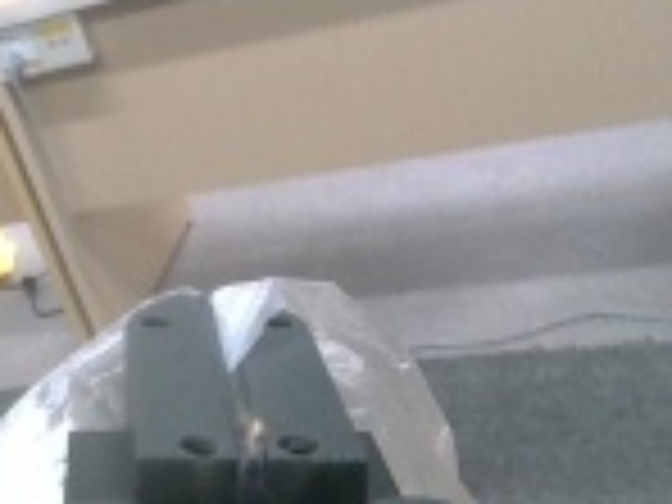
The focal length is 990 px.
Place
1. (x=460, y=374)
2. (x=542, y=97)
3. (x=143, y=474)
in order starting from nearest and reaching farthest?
1. (x=143, y=474)
2. (x=542, y=97)
3. (x=460, y=374)

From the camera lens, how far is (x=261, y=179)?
62.15 inches

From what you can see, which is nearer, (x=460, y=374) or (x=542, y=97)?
(x=542, y=97)

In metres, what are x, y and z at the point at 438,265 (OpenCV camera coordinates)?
(0.178, 0.028, 1.918)

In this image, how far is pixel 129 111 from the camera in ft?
5.002

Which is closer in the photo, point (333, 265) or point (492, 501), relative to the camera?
point (492, 501)

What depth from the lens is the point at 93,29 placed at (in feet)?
4.758

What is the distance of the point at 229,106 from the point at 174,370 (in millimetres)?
1446

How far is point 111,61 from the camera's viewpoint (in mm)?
1480

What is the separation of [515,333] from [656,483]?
0.394 meters

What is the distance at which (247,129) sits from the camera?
1.529 metres

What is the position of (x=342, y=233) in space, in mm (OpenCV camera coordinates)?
(5, -35, 2090)

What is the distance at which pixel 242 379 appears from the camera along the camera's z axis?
0.093m

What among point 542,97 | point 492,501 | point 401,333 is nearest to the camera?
point 492,501

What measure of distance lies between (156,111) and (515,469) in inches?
29.05

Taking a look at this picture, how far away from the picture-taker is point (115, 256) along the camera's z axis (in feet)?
6.076

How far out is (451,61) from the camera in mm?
1463

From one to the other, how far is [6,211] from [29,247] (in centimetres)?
61.4

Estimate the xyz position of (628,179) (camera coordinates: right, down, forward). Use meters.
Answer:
(0.536, -0.133, 2.046)

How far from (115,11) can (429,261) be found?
2.620 ft

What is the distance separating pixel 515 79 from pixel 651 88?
7.09 inches

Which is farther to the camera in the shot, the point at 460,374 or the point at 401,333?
the point at 401,333

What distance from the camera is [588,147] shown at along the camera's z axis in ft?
7.211
